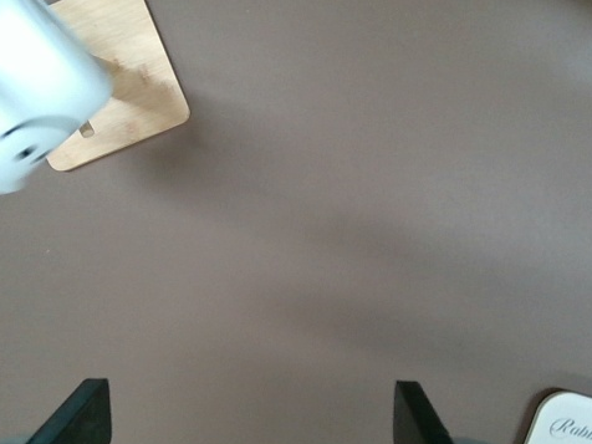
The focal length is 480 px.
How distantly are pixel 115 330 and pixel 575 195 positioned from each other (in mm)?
548

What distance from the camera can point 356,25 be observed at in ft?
1.710

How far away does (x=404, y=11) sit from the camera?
523 mm

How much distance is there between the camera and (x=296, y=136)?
1.737ft

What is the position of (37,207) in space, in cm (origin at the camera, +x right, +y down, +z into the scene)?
(-28.3, -1.6, 51.8)

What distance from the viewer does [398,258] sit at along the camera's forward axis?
0.553m

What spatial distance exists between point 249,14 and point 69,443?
0.480 meters

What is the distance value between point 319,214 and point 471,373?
265 mm

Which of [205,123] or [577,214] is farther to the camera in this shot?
[577,214]

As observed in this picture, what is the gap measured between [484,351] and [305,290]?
0.741ft

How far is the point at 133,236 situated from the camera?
529 millimetres

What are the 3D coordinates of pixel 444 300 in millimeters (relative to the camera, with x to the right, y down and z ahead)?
(172, 91, 562)

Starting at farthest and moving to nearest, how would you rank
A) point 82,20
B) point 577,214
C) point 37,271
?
point 577,214
point 37,271
point 82,20

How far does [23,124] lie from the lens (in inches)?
9.50

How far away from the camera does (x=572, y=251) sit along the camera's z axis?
566 mm

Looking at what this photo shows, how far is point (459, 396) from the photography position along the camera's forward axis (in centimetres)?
57.6

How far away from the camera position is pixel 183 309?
54.2 cm

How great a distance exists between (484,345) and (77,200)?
49.4 cm

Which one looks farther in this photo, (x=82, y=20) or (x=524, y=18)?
(x=524, y=18)

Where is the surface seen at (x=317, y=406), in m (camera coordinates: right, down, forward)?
(0.025, 0.216, 0.565)

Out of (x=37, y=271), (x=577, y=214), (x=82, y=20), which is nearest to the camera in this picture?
(x=82, y=20)

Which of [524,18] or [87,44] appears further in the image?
[524,18]

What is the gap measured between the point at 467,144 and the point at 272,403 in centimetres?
37.0
